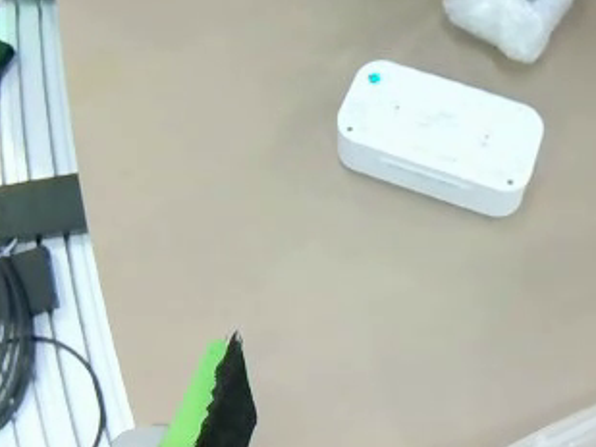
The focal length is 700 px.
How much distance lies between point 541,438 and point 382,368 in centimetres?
13.7

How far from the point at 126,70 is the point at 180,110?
0.064 m

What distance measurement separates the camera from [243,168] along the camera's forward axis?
1.662 feet

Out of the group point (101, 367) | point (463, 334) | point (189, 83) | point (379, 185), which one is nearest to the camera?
point (463, 334)

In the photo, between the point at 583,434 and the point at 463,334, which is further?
the point at 463,334

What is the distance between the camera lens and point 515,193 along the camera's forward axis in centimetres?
43.4

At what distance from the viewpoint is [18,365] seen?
0.599 m

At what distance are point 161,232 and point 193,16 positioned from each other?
0.193 m

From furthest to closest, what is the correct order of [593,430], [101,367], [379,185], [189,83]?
[101,367]
[189,83]
[379,185]
[593,430]

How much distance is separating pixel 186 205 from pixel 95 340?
19.9 centimetres

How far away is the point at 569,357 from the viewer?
431 millimetres

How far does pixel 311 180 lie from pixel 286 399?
0.156 m

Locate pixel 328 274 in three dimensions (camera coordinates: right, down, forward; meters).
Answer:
(0.020, 0.034, 0.469)

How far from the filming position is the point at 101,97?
21.35 inches

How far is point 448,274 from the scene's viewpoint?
462mm

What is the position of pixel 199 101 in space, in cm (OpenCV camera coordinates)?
(-7.7, -9.3, 53.2)

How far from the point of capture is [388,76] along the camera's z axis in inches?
18.52

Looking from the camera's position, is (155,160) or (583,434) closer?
(583,434)

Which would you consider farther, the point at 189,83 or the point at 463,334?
the point at 189,83

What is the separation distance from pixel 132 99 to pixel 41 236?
0.647 ft

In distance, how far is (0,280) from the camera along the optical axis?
620 mm

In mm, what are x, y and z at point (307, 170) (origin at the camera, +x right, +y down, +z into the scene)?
(7, -38, 501)

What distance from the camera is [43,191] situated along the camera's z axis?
66.6 centimetres
